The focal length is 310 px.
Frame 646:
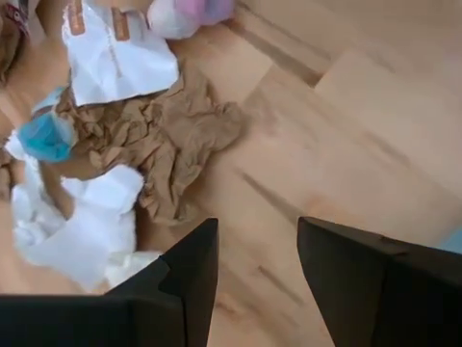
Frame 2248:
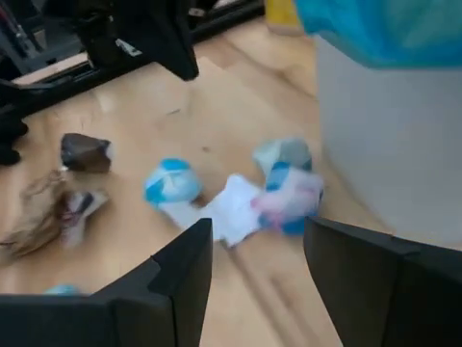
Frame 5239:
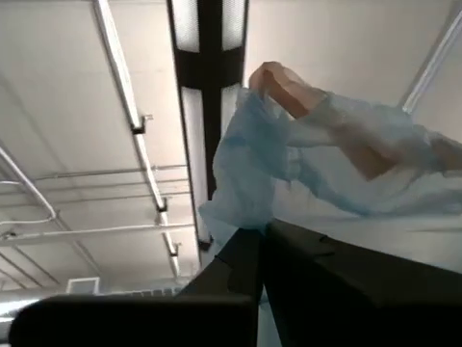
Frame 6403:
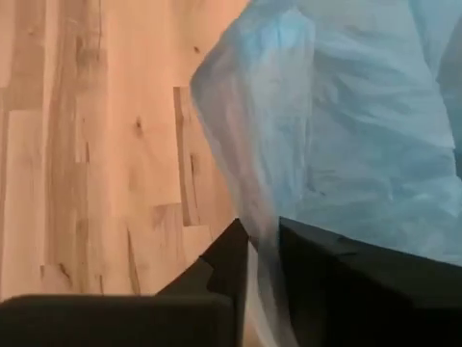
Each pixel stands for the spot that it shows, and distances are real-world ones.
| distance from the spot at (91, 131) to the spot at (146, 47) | 15 cm |
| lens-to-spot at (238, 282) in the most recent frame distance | 7 cm |
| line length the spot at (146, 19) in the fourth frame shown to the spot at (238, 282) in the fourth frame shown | 49 cm |
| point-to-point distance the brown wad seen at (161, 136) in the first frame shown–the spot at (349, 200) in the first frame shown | 13 cm |
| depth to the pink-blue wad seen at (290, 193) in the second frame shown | 23 cm |
